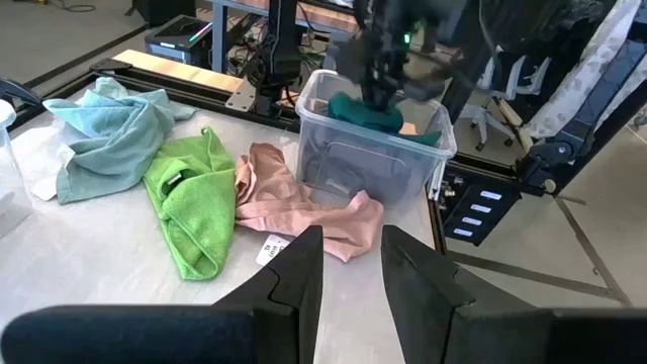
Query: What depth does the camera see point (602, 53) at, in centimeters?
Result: approx. 220.3 centimeters
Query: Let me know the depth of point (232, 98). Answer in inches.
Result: approx. 28.2 inches
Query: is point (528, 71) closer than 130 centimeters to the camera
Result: no
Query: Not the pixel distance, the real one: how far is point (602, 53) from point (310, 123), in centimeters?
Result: approx. 268.1 centimeters
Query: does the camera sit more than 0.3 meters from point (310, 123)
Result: yes
